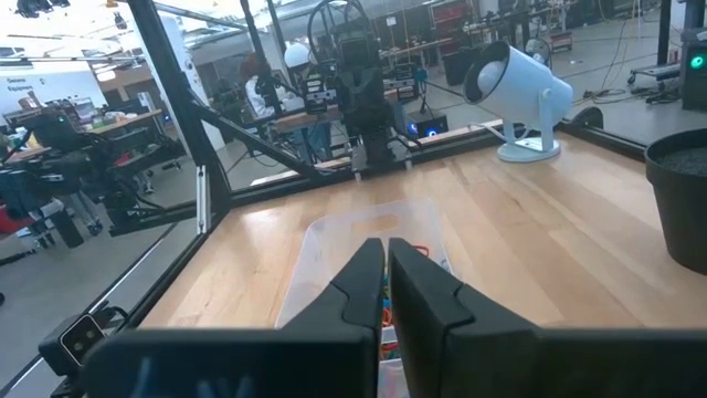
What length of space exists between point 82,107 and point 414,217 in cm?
455.5

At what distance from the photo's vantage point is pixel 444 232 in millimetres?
479

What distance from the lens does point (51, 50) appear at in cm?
360.6

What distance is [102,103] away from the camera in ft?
12.91

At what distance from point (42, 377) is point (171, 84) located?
0.50 metres

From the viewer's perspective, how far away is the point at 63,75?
12.099 feet

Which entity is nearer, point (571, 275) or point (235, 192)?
point (571, 275)

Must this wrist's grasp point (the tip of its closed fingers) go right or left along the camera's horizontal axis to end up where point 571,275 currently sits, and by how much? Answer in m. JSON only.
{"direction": "right", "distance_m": 0.200}

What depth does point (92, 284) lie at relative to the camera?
2.52 meters

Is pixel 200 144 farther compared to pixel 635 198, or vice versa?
pixel 200 144

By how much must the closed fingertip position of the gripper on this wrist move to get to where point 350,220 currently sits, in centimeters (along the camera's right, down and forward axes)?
(-1.7, 1.7, 47.9)

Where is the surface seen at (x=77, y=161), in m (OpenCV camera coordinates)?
(-0.518, -0.069, 0.663)

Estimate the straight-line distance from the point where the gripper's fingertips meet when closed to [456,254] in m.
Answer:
0.34

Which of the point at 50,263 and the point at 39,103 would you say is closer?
the point at 50,263

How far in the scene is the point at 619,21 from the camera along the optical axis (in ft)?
12.19

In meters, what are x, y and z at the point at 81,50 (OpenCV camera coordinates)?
(-2.909, -1.578, 3.768)

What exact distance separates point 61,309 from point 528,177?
286.3 cm

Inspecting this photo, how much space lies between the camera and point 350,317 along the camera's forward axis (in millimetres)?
60

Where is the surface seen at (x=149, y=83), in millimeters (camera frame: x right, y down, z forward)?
(-2396, -1347, 4149)

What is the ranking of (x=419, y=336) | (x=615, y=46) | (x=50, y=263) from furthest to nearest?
(x=615, y=46) → (x=50, y=263) → (x=419, y=336)

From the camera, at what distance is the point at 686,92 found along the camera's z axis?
2.30 metres

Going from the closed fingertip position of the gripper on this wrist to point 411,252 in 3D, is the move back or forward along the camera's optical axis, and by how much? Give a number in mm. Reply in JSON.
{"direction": "back", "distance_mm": 17}

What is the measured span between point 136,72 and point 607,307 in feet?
16.09

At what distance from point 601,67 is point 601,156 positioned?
3.58 m

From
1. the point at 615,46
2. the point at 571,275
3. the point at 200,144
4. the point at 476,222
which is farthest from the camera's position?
the point at 615,46

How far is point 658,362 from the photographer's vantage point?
0.112 ft

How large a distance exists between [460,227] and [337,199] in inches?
10.78
